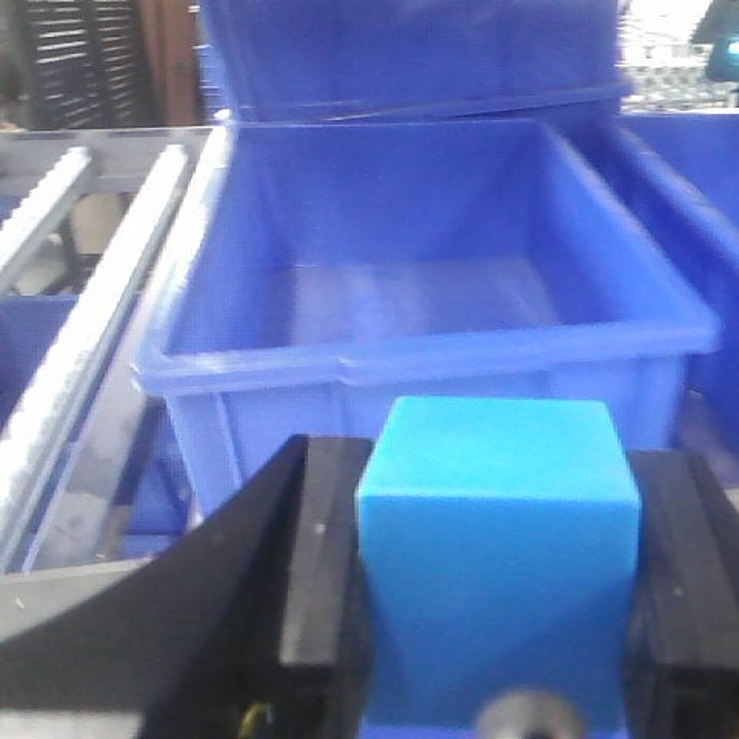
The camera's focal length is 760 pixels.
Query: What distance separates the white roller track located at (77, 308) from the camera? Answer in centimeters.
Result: 79.9 cm
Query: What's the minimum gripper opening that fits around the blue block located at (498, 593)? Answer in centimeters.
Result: 3.4 cm
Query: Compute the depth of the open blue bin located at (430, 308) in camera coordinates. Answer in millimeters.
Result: 829 mm
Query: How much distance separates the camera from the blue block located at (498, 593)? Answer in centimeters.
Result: 9.7 cm
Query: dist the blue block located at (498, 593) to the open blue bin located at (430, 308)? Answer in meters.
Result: 0.736 m
